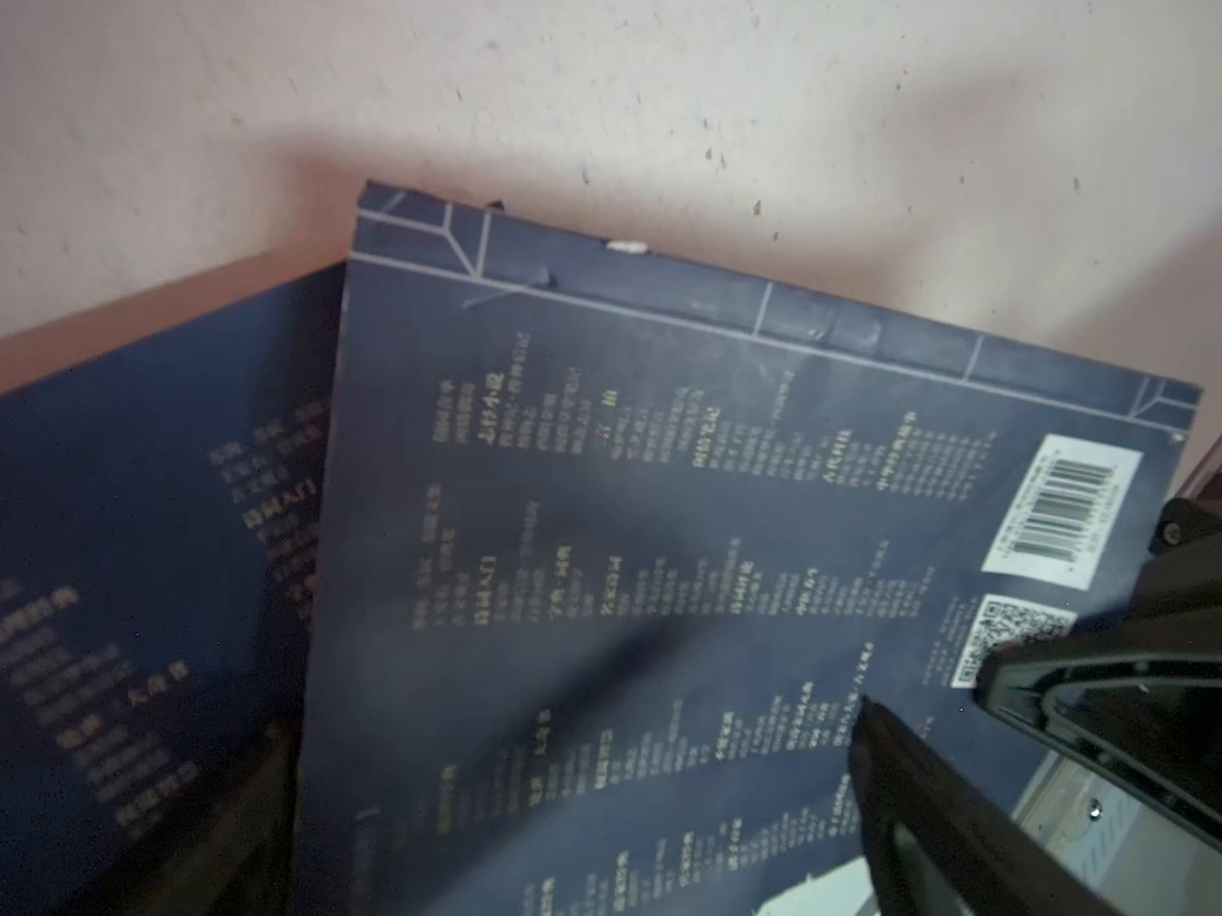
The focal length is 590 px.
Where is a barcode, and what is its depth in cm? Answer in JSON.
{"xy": [1059, 519], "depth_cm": 14.3}
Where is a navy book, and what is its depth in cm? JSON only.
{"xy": [699, 501], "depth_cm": 11.2}
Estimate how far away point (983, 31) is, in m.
0.20
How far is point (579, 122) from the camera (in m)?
0.12
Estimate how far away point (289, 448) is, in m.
0.10
